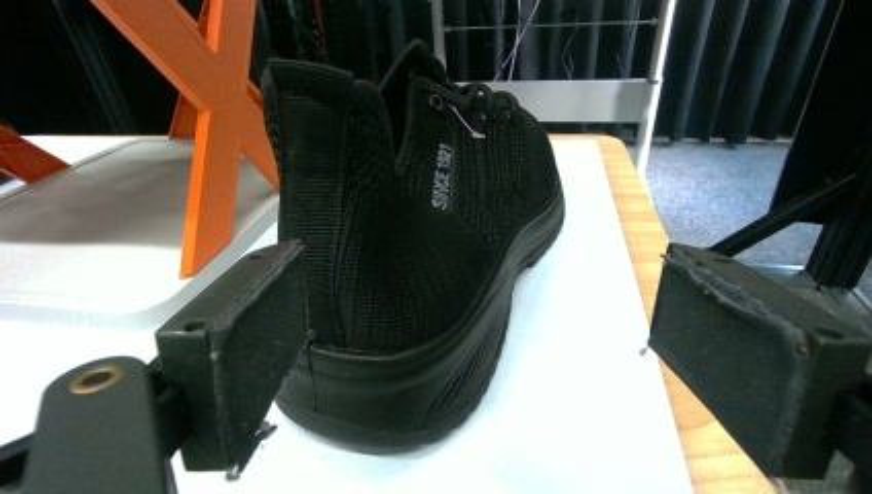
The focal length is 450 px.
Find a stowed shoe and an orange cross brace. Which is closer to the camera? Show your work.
Stowed shoe: pixel (422, 219), depth ~ 16.7 cm
Orange cross brace: pixel (200, 58), depth ~ 23.3 cm
Compare the depths: 16.7 < 23.3
Closer: stowed shoe
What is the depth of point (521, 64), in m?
1.93
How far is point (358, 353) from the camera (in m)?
0.14
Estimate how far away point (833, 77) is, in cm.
96.8
